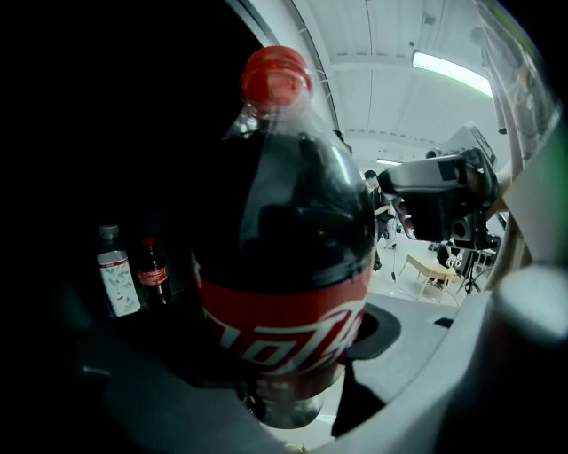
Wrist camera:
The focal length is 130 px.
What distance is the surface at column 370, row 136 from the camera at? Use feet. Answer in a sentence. The surface at column 370, row 136 has a depth from the camera of 7.9 feet.
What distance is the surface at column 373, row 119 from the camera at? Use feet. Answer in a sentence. The surface at column 373, row 119 has a depth from the camera of 6.2 feet.
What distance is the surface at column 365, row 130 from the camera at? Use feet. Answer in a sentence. The surface at column 365, row 130 has a depth from the camera of 7.6 feet.
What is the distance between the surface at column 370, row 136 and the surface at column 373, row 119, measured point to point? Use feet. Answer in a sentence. As the crow flies, the surface at column 370, row 136 to the surface at column 373, row 119 is 1.9 feet.
